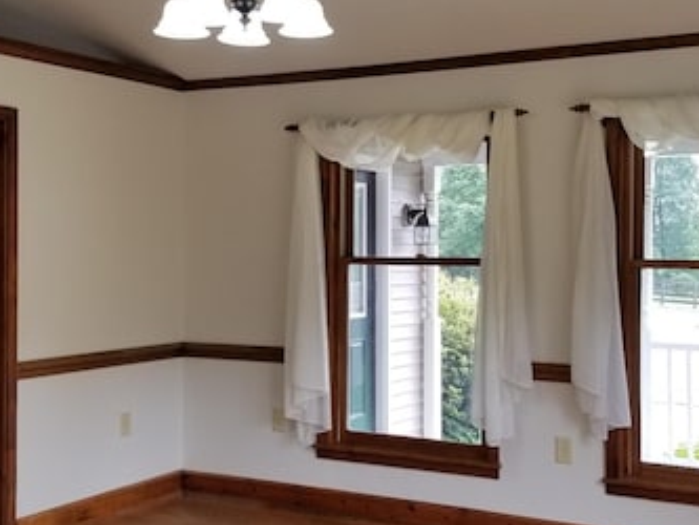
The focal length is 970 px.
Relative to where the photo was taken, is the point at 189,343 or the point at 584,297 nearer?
the point at 584,297

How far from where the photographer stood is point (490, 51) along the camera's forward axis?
14.3 feet

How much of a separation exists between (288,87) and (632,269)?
1961 millimetres

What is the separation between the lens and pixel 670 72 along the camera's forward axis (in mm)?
4027

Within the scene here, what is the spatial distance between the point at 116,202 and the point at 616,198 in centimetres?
240

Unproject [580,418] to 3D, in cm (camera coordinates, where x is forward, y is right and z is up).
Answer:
(422, 100, -68)

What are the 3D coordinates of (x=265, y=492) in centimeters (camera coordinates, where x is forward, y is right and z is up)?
(503, -43, -118)

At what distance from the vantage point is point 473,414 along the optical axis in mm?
4342

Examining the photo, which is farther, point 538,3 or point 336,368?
point 336,368

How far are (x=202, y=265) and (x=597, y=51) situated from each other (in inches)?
92.0

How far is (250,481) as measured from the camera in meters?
5.08

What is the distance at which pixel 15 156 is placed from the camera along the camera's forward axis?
4313mm

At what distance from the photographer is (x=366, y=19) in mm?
4240

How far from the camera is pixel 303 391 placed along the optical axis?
15.6ft

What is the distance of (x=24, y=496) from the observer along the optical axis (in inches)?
172

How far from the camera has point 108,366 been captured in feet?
15.7

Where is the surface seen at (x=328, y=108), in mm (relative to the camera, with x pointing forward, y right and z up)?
(4850, -104, 771)

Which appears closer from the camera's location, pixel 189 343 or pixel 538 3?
pixel 538 3

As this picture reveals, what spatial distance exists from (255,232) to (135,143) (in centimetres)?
75

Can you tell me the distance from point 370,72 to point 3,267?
1.91m

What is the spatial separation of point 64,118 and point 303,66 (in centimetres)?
117
